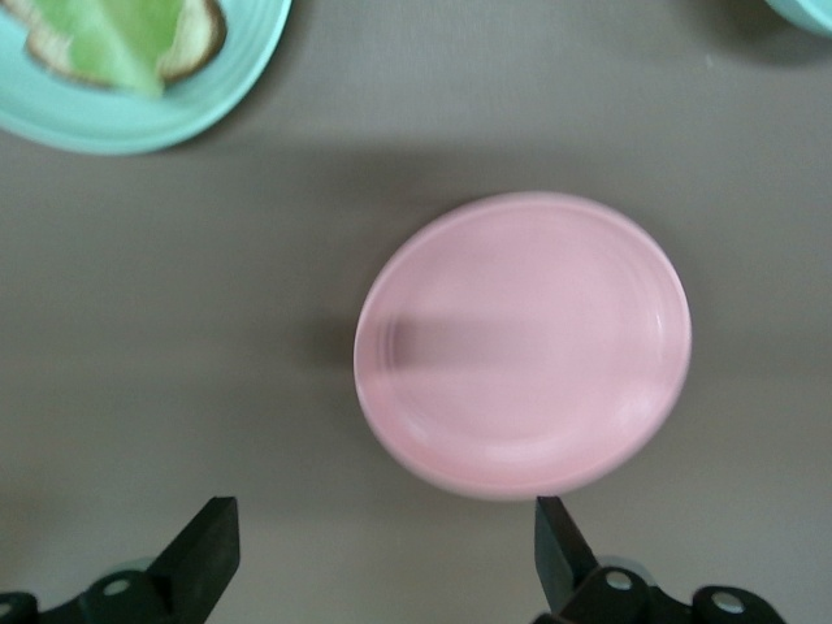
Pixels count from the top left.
(1) In 3D, how far are the fingertips from the pink plate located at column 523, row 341?
Solution: 175mm
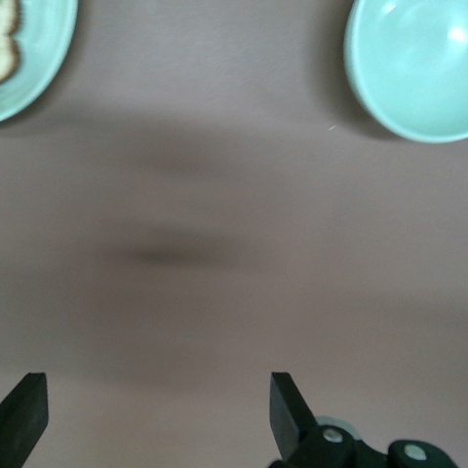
(2) In 3D, how far are the fingertips from the green bowl located at column 424, row 69?
Solution: 285mm
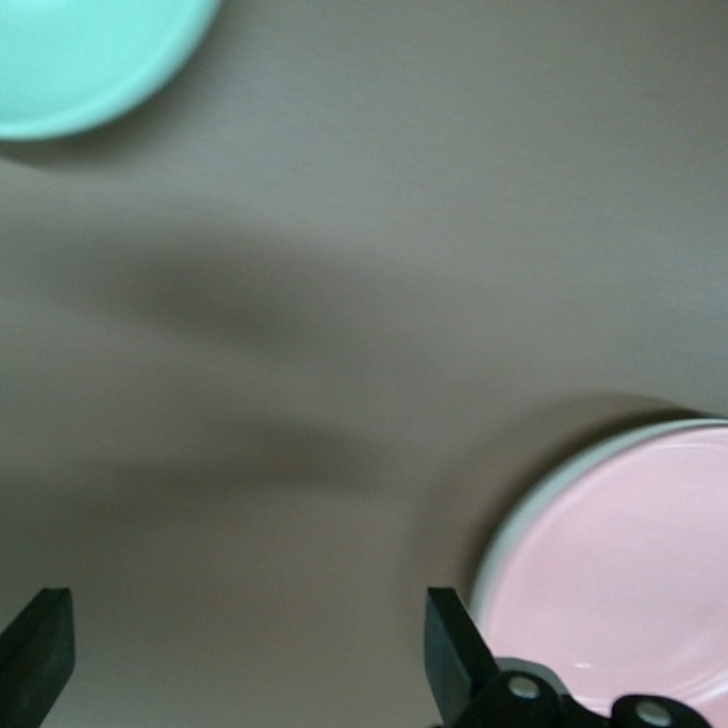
(3) In 3D, how far are the fingertips from the beige plate located at column 653, row 570?
Solution: 243mm
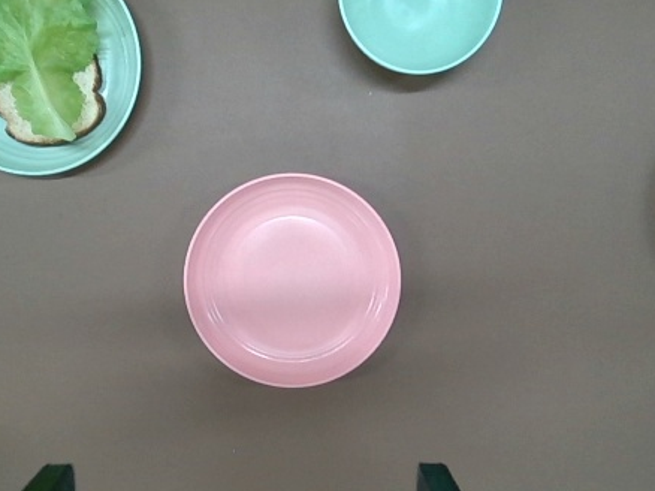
(4) In 3D, how far are the fingertips from the pale pink plate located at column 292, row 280?
Solution: 390mm
